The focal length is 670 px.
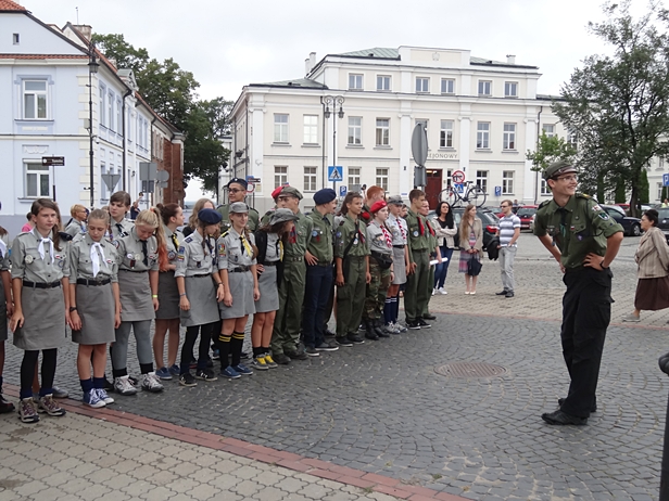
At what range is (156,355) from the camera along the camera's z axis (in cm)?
743

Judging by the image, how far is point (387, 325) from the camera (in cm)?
999

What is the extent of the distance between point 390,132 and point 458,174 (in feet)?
98.2

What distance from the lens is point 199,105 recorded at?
68.4 m

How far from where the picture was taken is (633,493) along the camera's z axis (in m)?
4.37

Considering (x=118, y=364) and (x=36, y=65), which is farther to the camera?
(x=36, y=65)

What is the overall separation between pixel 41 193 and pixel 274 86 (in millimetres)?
27161

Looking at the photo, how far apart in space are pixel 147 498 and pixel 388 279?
5.64 metres

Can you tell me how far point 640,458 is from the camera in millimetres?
4934

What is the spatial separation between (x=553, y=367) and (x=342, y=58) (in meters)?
53.9

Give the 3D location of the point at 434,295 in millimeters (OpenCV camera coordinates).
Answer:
(2092, 939, 13906)

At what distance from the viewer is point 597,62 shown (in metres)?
41.7

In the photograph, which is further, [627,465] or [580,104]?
[580,104]

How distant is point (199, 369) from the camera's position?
7293 millimetres

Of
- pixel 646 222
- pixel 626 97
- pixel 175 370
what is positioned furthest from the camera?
pixel 626 97

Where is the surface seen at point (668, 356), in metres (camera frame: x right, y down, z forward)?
(1.55, 0.49, 3.10)

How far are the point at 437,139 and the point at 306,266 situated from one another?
178ft

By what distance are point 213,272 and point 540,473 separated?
3987mm

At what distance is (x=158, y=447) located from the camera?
5211mm

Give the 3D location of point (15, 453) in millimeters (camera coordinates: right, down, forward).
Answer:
(-2448, 1564, 5129)

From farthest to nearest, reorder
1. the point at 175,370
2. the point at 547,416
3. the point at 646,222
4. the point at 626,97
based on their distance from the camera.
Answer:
the point at 626,97 → the point at 646,222 → the point at 175,370 → the point at 547,416

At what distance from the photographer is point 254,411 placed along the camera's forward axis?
6.11m

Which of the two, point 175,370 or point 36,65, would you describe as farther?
point 36,65
